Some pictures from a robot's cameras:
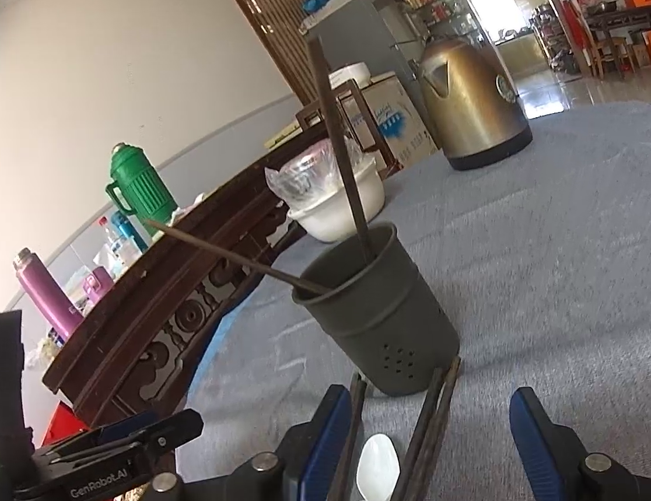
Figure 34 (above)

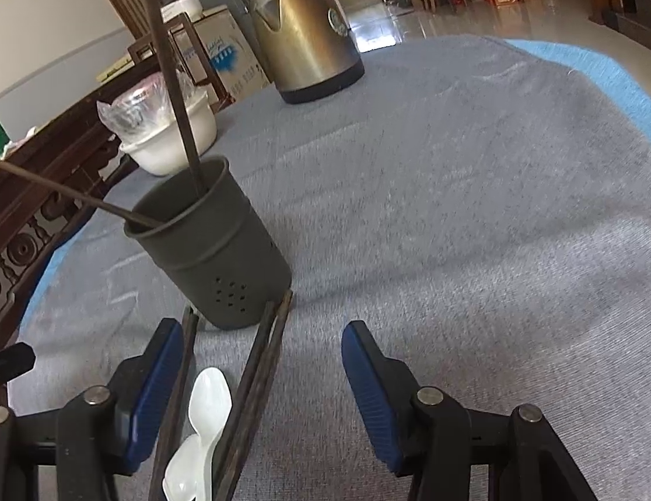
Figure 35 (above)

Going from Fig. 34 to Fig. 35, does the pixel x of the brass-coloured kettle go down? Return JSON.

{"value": "yes"}

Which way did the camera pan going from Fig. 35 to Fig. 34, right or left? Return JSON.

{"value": "left"}

